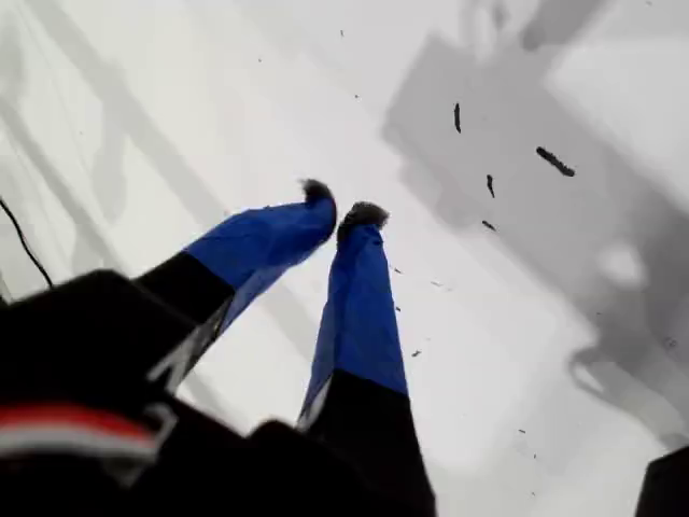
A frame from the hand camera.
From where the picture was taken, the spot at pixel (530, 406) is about 24.0 cm away.
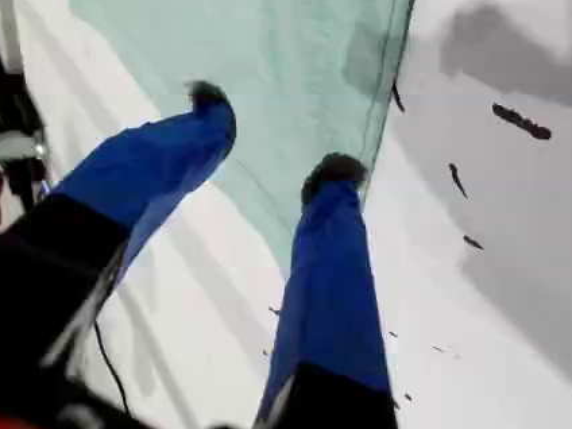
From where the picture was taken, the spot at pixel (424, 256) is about 19.5 cm away.
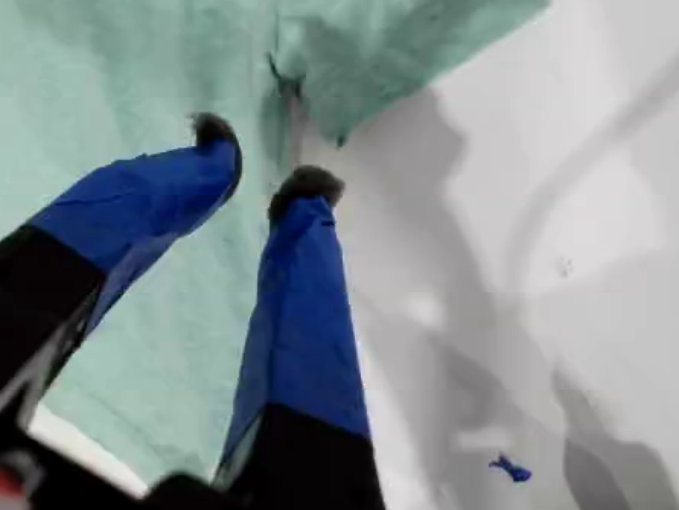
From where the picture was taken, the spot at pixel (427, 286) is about 29.8 cm away.
